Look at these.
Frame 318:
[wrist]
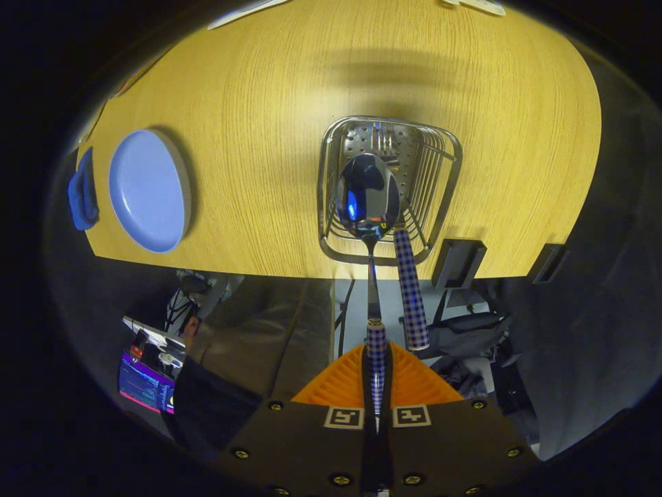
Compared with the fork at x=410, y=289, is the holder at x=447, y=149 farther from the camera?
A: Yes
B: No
A: Yes
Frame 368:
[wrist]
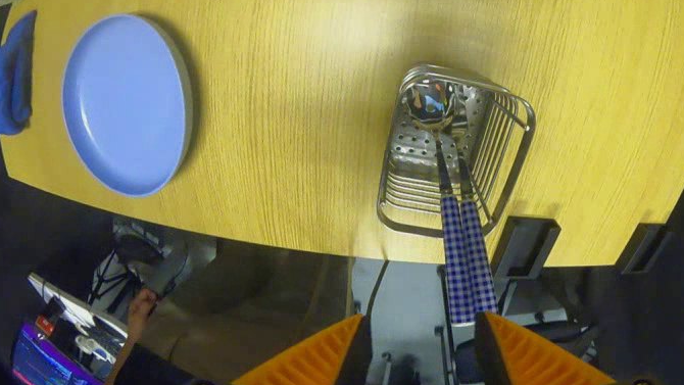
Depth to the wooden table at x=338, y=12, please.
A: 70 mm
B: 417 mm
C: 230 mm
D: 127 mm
C: 230 mm
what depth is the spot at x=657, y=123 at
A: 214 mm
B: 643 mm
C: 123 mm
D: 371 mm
A: 214 mm
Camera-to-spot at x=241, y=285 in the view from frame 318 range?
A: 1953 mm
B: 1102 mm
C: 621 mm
C: 621 mm
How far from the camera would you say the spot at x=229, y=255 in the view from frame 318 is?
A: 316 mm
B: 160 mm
A: 316 mm
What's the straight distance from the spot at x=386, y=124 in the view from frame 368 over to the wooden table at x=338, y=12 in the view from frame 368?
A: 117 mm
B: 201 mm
A: 117 mm
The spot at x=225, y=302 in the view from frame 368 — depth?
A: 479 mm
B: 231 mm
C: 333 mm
A: 479 mm
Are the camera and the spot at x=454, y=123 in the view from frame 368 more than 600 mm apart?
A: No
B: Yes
A: No
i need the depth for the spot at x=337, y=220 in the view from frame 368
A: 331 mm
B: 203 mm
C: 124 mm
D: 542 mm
A: 331 mm
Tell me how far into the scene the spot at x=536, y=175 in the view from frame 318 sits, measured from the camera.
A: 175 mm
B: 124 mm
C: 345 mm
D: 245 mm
A: 175 mm
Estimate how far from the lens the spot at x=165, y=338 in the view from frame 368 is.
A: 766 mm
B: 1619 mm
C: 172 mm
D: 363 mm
D: 363 mm
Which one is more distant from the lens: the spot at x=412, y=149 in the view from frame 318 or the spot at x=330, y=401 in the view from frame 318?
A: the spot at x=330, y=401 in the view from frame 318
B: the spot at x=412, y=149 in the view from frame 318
B: the spot at x=412, y=149 in the view from frame 318
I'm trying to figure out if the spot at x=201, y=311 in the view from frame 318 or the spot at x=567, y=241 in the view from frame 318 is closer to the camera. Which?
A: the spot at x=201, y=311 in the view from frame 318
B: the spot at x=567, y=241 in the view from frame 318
B: the spot at x=567, y=241 in the view from frame 318
